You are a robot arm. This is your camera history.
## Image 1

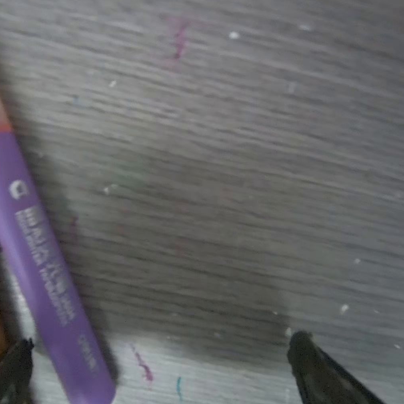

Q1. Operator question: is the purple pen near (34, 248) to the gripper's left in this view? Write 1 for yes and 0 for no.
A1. 1

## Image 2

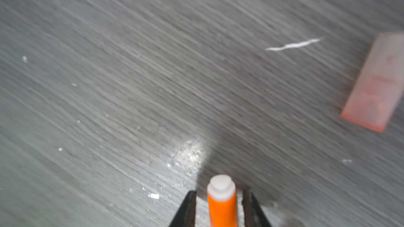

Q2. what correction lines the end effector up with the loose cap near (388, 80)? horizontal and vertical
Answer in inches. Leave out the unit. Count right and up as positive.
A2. [+2.6, +2.6]

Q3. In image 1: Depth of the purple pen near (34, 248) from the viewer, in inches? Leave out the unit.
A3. 3.4

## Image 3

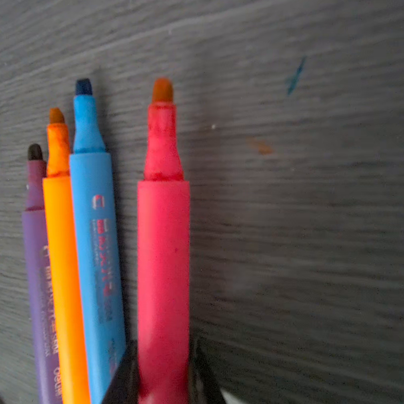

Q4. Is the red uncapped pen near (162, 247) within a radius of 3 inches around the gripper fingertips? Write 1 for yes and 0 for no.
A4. 1

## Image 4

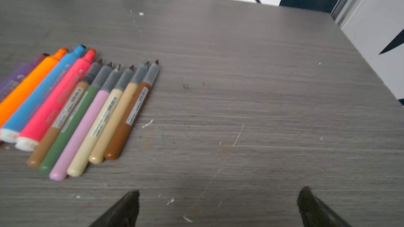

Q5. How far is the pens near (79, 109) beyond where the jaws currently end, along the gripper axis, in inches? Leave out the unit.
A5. 3.1

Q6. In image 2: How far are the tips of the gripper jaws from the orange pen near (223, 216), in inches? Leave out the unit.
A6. 0.4

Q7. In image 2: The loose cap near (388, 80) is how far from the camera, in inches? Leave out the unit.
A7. 2.5

